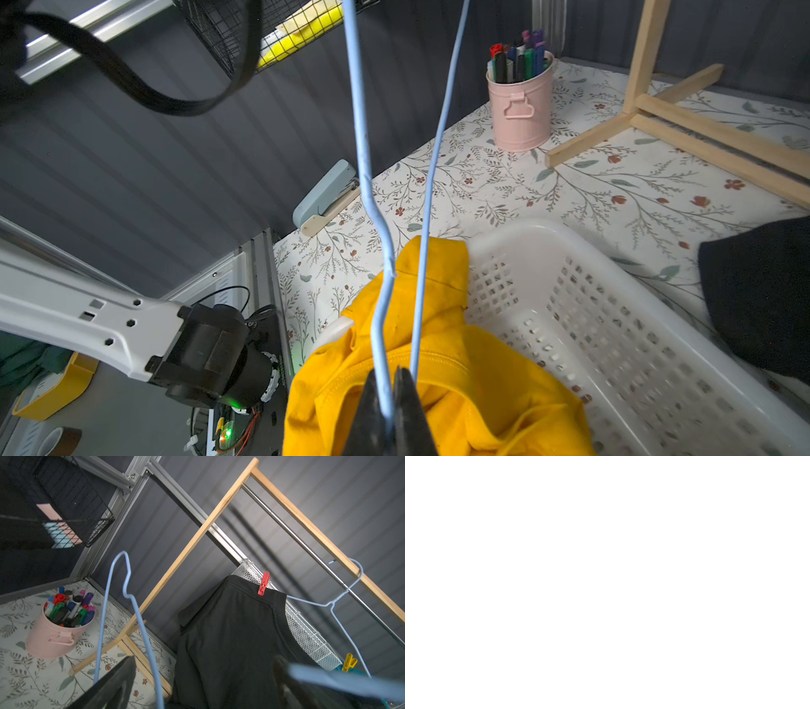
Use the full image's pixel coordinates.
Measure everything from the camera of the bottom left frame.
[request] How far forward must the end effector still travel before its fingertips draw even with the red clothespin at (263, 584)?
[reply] 23.7cm
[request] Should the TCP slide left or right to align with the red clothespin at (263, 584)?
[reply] right
